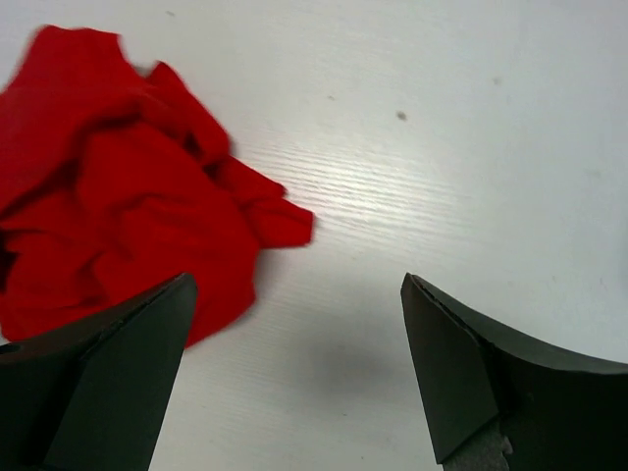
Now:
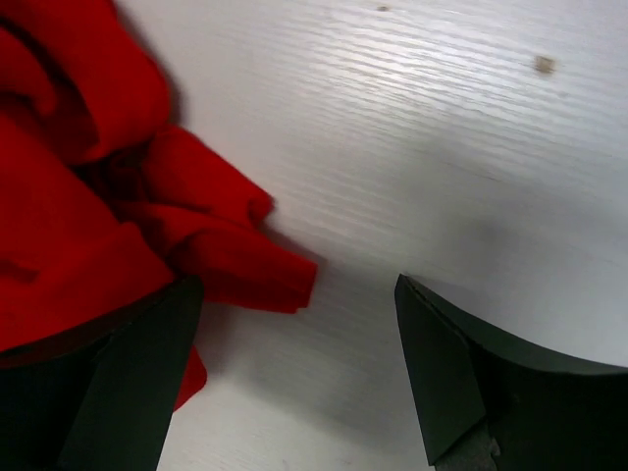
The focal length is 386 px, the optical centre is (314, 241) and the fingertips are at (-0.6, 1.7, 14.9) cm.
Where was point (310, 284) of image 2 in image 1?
[310, 225]
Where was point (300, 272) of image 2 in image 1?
[304, 218]
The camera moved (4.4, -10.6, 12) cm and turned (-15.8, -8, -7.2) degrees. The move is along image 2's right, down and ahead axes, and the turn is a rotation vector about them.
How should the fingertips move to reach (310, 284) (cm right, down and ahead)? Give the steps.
Match in image 1: (310, 225)
Lens distortion: small
With the camera's turn undone = (310, 225) rotated by (15.8, 8, 7.2) degrees = (375, 117)
Shift in y = 117 - 284 = -167 px
Pixels from centre = 117 - 241 = -124 px
Depth = (focal length · move down - pixels from centre · move ahead) / shift = (386 · (-10.6) - (-124) · 12) / (-167) = (-4091.6 - (-1488)) / (-167) = -2603.6 / (-167) = 15.6 cm
Right of the camera = (x - centre x) · depth / focal length = (310 - 314) · 15.6 / 386 = -0.2 cm
Down from the camera = (y - centre y) · depth / focal length = (284 - 241) · 15.6 / 386 = 1.7 cm
Offset = (right, down, depth) - fingertips = (-0.2, 1.7, 15.6) - (-0.6, 1.7, 14.9) = (0.4, 0.0, 0.7) cm
Is that point where the fingertips would close? yes
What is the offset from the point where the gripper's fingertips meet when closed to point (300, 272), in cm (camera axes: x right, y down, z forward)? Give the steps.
Match in image 1: (304, 218)
Lens distortion: small
With the camera's turn undone = (304, 218) rotated by (15.8, 8, 7.2) degrees = (369, 108)
Shift in y = 108 - 272 = -164 px
Pixels from centre = 108 - 241 = -133 px
Depth = (focal length · move down - pixels from centre · move ahead) / shift = (386 · (-10.6) - (-133) · 12) / (-164) = (-4091.6 - (-1596)) / (-164) = -2495.6 / (-164) = 15.2 cm
Right of the camera = (x - centre x) · depth / focal length = (300 - 314) · 15.2 / 386 = -0.6 cm
Down from the camera = (y - centre y) · depth / focal length = (272 - 241) · 15.2 / 386 = 1.2 cm
Offset = (right, down, depth) - fingertips = (-0.6, 1.2, 15.2) - (-0.6, 1.7, 14.9) = (0.0, -0.5, 0.3) cm
Is that point where the fingertips would close? maybe
